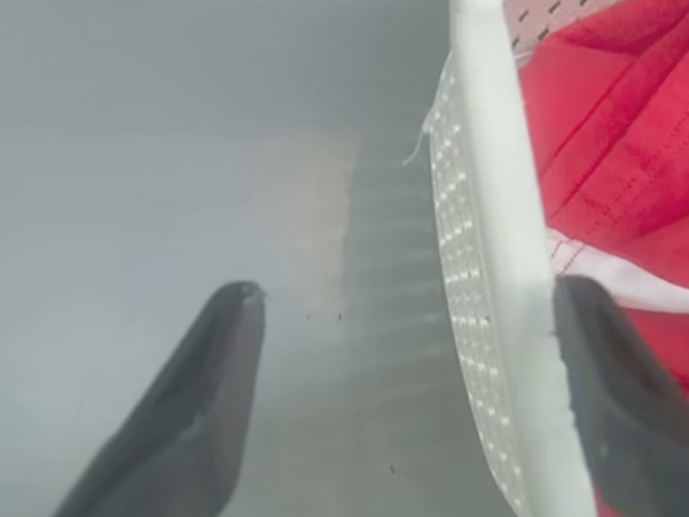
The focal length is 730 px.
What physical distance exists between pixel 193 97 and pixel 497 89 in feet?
0.663

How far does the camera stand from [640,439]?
7.2cm

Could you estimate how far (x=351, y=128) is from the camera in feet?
0.968

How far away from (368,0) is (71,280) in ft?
0.528

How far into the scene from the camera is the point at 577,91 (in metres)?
0.234

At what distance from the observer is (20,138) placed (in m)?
0.289

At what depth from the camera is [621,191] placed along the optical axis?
0.221 meters

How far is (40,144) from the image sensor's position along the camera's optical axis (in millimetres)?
289

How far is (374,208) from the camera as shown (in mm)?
294

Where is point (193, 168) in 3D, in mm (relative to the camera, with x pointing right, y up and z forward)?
(-58, 35, 291)

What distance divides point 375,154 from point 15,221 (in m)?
0.139

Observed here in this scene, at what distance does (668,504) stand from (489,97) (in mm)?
67

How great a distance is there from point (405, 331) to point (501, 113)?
0.611 ft

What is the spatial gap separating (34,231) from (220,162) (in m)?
0.073

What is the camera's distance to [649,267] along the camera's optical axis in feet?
0.669

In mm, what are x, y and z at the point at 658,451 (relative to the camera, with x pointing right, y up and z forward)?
(32, -20, 70)

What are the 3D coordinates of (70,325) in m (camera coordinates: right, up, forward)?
(-0.101, -0.025, 0.285)

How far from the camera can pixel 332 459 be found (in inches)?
11.28
